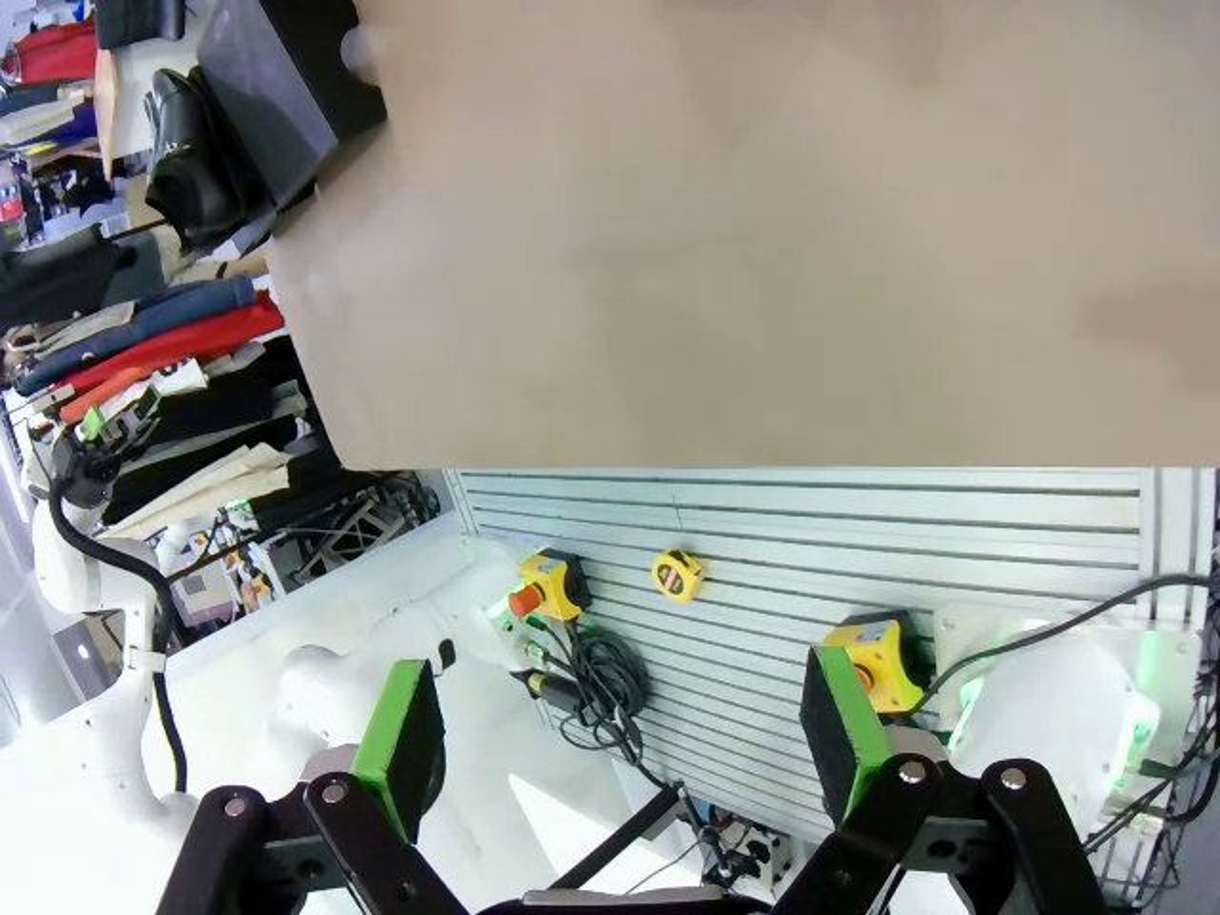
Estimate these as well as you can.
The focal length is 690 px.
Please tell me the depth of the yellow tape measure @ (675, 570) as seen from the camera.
766 millimetres.

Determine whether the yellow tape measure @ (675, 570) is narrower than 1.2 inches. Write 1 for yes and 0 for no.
0

